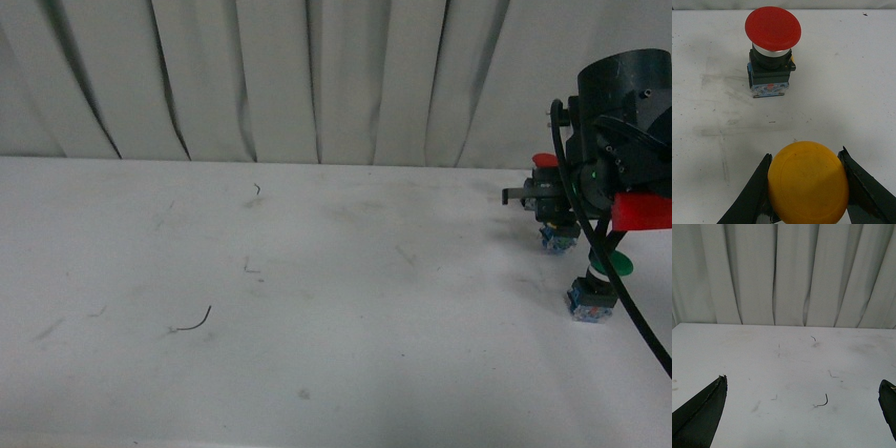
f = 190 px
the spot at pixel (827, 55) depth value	222 mm.
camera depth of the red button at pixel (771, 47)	123 mm.
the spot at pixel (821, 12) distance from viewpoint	250 mm.
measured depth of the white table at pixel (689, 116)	168 mm.
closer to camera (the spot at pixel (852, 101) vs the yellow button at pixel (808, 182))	The yellow button at pixel (808, 182).
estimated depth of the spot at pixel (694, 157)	155 mm.
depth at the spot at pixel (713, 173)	152 mm.
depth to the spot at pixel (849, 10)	262 mm.
